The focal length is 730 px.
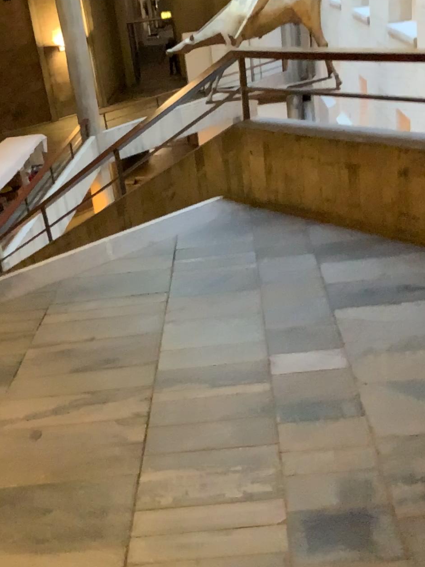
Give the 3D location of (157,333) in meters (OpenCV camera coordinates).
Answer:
(-0.24, 0.22, 3.21)

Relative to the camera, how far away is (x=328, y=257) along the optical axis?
3708 millimetres

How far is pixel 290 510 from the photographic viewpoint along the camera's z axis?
2.13m

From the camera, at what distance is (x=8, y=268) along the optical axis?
4087 mm

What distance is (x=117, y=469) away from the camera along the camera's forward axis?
7.87 ft

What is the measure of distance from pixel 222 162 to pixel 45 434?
264 cm

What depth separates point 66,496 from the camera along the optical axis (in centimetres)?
231

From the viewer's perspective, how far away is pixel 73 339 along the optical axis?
10.7 ft

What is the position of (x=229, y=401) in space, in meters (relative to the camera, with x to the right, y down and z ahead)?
(0.06, 0.43, 2.68)

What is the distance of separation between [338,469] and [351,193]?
82.2 inches

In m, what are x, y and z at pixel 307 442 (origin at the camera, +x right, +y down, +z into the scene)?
(0.31, 0.51, 2.41)

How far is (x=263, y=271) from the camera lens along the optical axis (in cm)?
365

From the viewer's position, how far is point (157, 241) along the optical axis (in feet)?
13.9

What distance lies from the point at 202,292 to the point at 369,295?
791 mm

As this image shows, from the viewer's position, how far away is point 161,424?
260 centimetres
